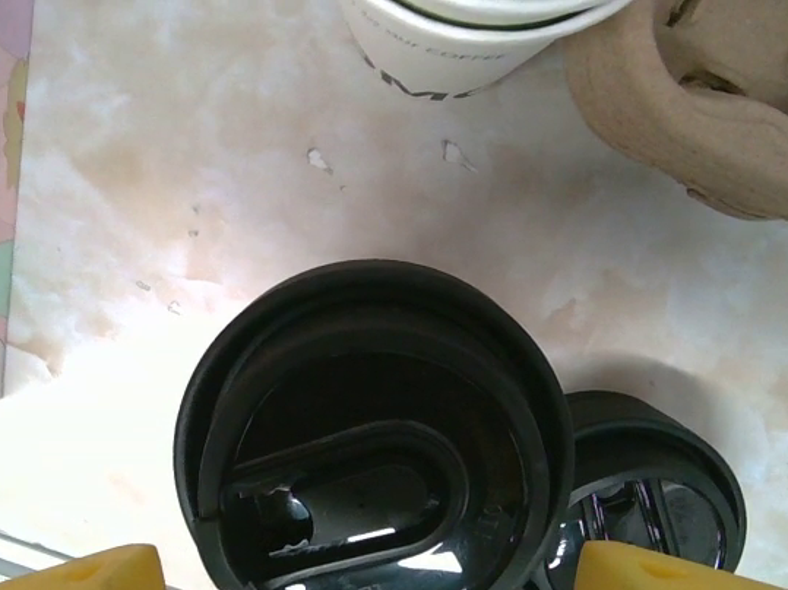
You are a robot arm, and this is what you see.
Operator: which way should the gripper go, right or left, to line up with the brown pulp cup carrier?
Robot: right
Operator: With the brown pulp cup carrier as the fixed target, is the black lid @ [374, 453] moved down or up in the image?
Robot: up
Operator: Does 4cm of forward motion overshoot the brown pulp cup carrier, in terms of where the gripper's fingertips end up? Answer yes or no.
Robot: no
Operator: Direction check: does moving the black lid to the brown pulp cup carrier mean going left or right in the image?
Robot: right
